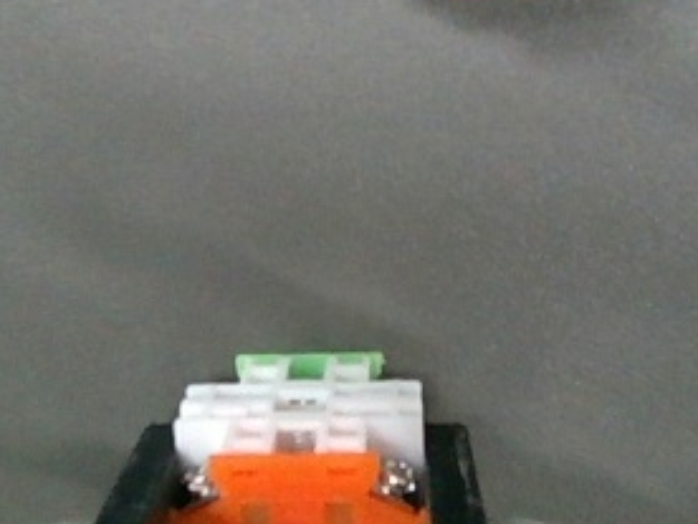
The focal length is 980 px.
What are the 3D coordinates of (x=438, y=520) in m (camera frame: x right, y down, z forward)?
(0.012, 0.034, 0.133)

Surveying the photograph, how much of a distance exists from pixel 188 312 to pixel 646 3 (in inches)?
3.39

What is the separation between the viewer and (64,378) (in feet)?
0.55

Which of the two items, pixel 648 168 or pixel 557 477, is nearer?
pixel 648 168

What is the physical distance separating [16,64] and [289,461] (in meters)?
0.07

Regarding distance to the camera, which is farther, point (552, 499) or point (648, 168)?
point (552, 499)

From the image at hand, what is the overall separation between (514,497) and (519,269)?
0.140ft

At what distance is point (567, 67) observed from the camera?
0.14m

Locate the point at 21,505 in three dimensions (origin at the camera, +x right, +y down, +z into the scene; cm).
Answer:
(-5.8, 4.3, 18.0)

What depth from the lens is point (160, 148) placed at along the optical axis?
0.496ft

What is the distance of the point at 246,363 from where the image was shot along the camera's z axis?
0.16 m

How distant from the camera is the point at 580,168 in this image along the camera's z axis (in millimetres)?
148

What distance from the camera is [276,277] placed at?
0.521ft

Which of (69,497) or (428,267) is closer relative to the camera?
(428,267)

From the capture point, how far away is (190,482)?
14.2cm

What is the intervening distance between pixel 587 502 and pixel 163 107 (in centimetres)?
9.8

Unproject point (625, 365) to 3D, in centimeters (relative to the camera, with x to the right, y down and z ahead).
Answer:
(4.5, 1.7, 16.2)

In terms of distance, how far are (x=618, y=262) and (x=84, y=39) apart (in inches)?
3.50

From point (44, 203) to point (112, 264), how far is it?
1.4 cm

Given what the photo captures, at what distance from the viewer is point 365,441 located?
14.1 cm

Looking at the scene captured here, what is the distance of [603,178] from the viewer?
149 mm
